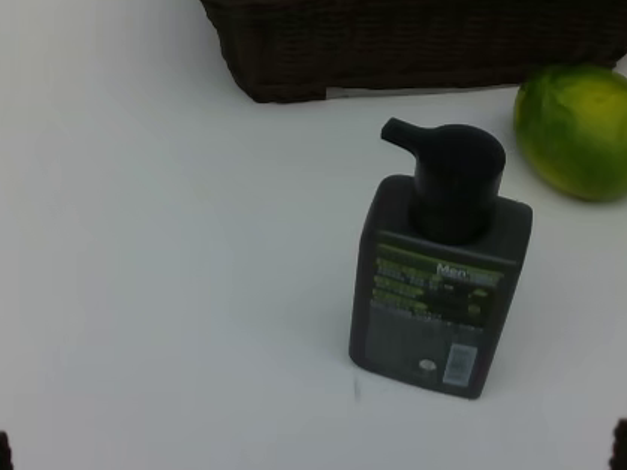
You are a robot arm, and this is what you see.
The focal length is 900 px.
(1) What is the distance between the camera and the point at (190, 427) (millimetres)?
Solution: 401 millimetres
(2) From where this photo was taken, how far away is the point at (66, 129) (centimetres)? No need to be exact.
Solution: 52 centimetres
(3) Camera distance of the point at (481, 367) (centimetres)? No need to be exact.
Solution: 39 centimetres
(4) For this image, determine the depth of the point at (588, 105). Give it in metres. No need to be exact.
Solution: 0.47 metres
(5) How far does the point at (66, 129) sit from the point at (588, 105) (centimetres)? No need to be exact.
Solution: 29 centimetres
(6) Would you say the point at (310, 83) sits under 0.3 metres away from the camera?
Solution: No
